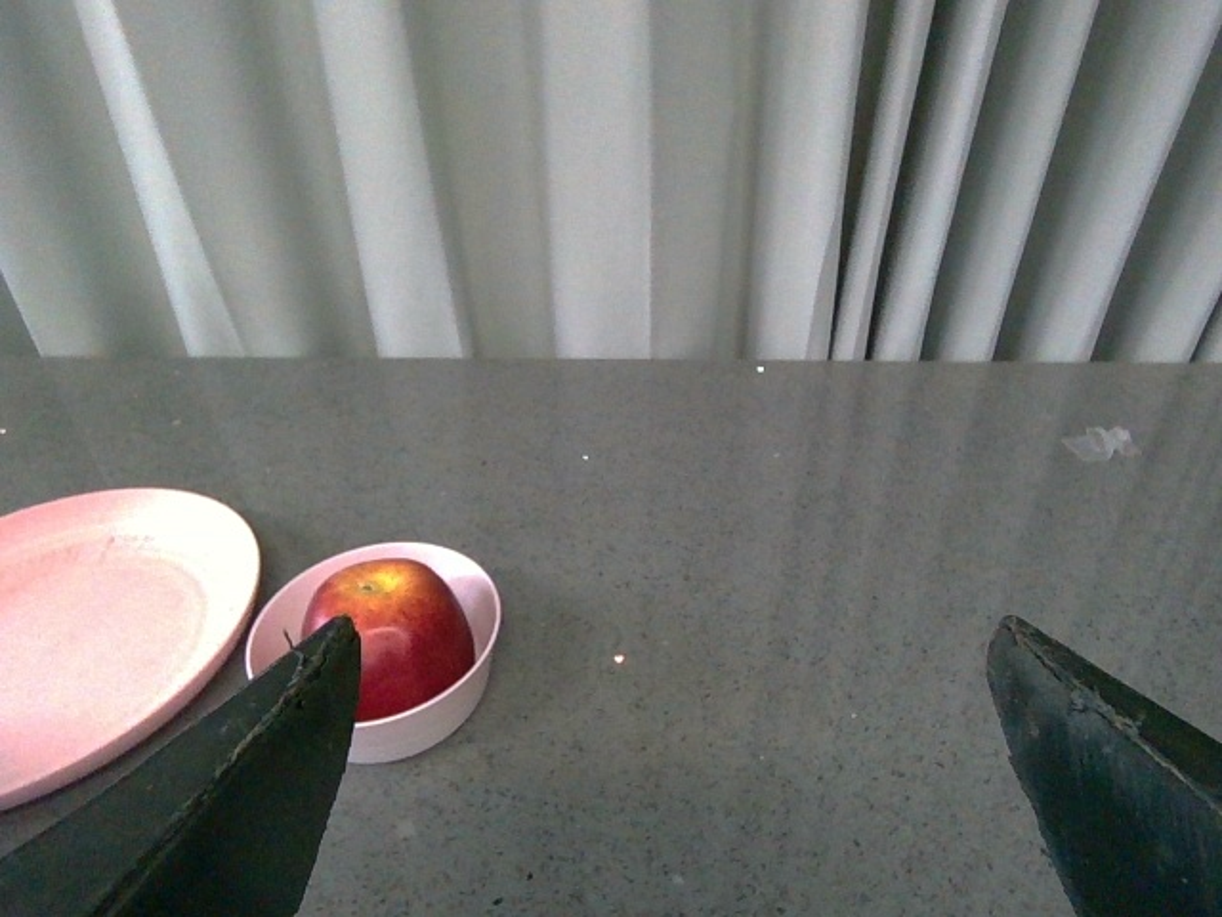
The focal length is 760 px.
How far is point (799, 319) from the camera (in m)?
0.68
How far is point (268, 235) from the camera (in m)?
0.68
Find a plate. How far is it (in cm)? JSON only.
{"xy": [104, 619], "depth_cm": 43.1}
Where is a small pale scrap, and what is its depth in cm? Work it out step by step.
Position in the image: (1100, 444)
Edges: (1064, 444), (1135, 444)
Span in pixels = 1135 − 1064 = 71 px
Actual span ≈ 5.6 cm
Distance = focal length × actual span / span in pixels = 760 × 5.6 / 71 = 59.9 cm
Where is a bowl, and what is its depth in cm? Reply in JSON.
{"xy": [434, 709], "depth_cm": 33.6}
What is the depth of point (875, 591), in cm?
45.0
